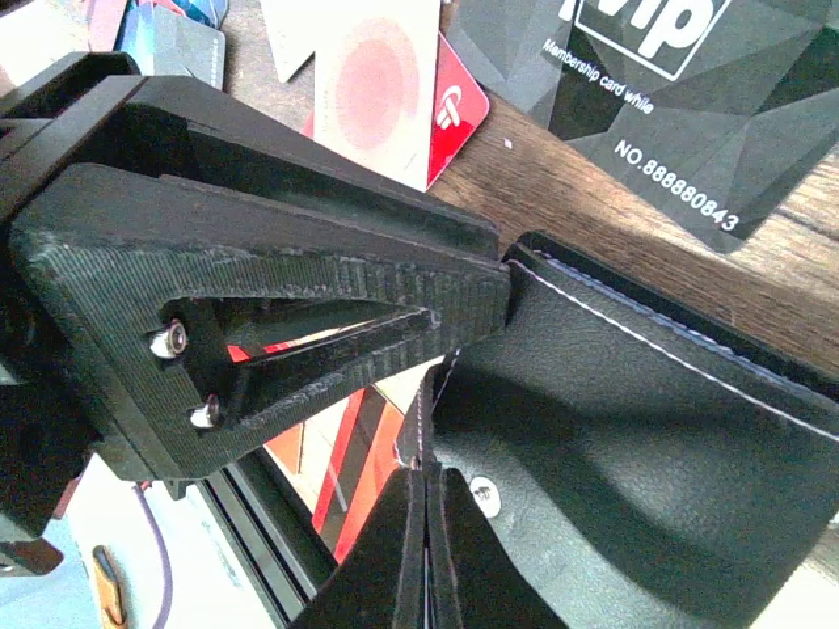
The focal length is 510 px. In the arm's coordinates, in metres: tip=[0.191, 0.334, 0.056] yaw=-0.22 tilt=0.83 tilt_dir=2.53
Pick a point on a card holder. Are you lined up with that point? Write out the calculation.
Card holder: pixel (657, 451)
Going straight down, the gripper lands at: (494, 464)
Gap right in the picture ≈ 0.032 m
Gap up in the picture ≈ 0.011 m
Picture right, in the arm's axes = (cos(yaw), sin(yaw)) = (cos(-0.22), sin(-0.22)) = (0.976, -0.218)
Picture up, in the arm's axes = (-sin(yaw), cos(yaw)) = (0.218, 0.976)
Move = gap right × picture right + gap up × picture up = 0.032 × (0.976, -0.218) + 0.011 × (0.218, 0.976) = (0.034, 0.004) m
Target = tip + move = (0.191, 0.334) + (0.034, 0.004) = (0.225, 0.338) m
Length of the move = √(0.034² + 0.004²) = 0.034 m
Lined up (within 0.02 m)? 0.034 ≥ 0.02, so no
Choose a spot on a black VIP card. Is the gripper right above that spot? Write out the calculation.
Black VIP card: pixel (703, 101)
Going straight down, the gripper lands at: (494, 464)
Gap right in the picture ≈ 0.030 m
Gap up in the picture ≈ 0.072 m
Picture right, in the arm's axes = (cos(yaw), sin(yaw)) = (cos(-0.22), sin(-0.22)) = (0.976, -0.218)
Picture up, in the arm's axes = (-sin(yaw), cos(yaw)) = (0.218, 0.976)
Move = gap right × picture right + gap up × picture up = 0.030 × (0.976, -0.218) + 0.072 × (0.218, 0.976) = (0.045, 0.064) m
Target = tip + move = (0.191, 0.334) + (0.045, 0.064) = (0.236, 0.398) m
Length of the move = √(0.045² + 0.064²) = 0.078 m
Lined up (within 0.02 m)? 0.078 ≥ 0.02, so no
